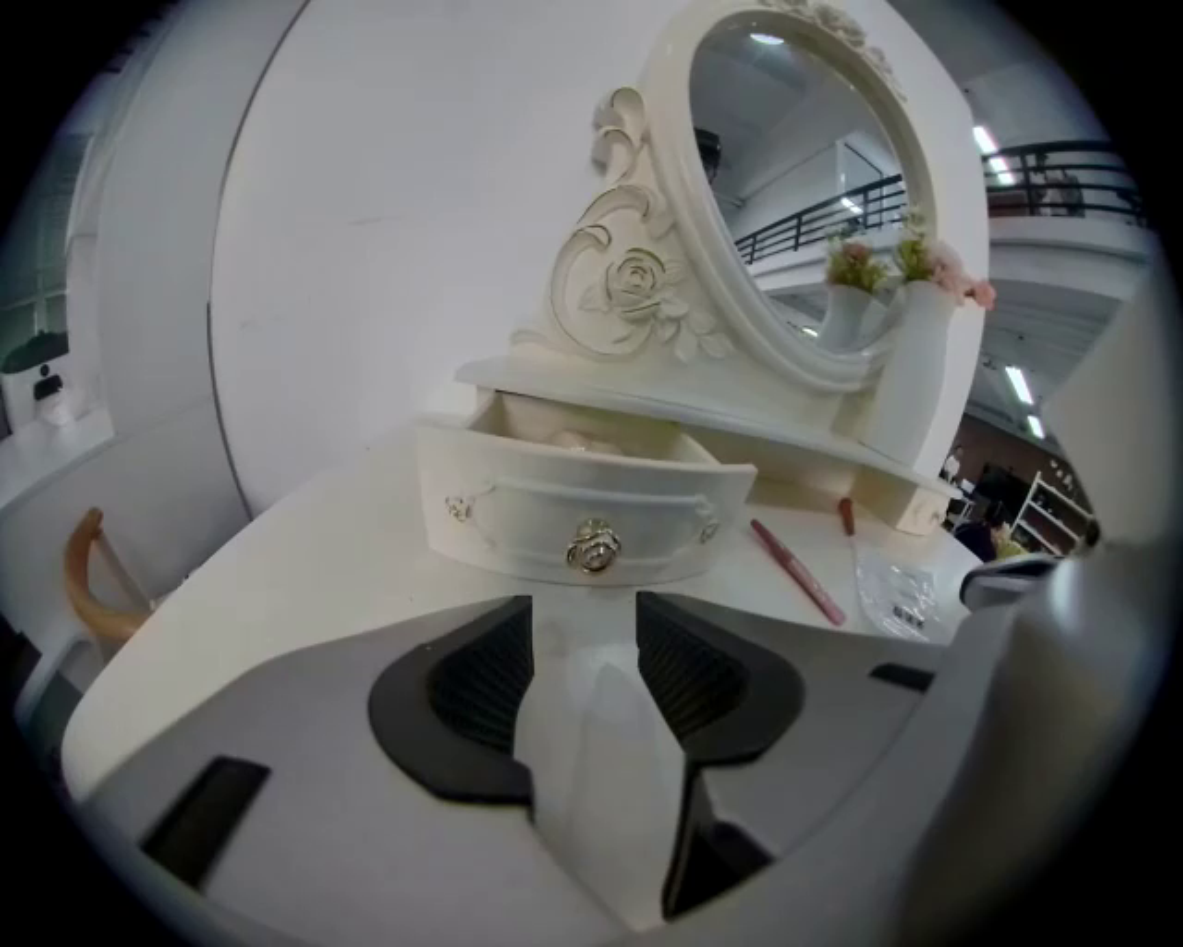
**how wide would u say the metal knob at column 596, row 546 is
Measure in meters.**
Approximately 0.024 m.

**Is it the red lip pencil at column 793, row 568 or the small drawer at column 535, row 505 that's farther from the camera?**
The red lip pencil lies farther out.

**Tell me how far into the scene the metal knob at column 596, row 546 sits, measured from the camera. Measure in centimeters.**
12.7 cm from the camera.

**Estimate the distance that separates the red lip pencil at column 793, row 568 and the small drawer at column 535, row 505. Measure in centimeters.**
My estimate is 19.3 cm.

